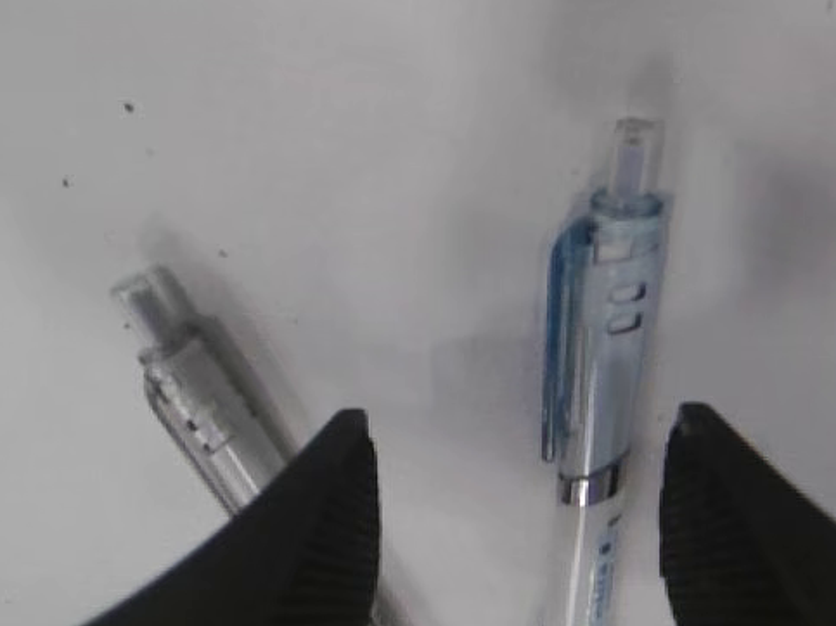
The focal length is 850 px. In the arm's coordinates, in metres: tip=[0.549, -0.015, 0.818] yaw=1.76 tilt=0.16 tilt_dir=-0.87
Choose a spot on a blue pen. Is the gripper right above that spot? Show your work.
Blue pen: pixel (591, 441)
Where the gripper would land: (530, 348)
Error right in the picture ≈ 0.011 m
Error up in the picture ≈ -0.011 m
Picture right, in the arm's axes = (cos(yaw), sin(yaw)) = (cos(1.76), sin(1.76)) = (-0.188, 0.982)
Picture up, in the arm's axes = (-sin(yaw), cos(yaw)) = (-0.982, -0.188)
Move = error right × picture right + error up × picture up = 0.011 × (-0.188, 0.982) + (-0.011) × (-0.982, -0.188) = (0.009, 0.013) m
Target = tip + move = (0.549, -0.015) + (0.009, 0.013) = (0.558, -0.002) m
Distance to move = √(0.009² + 0.013²) = 0.016 m
Lined up (within 0.02 m)? 0.016 < 0.02, so yes
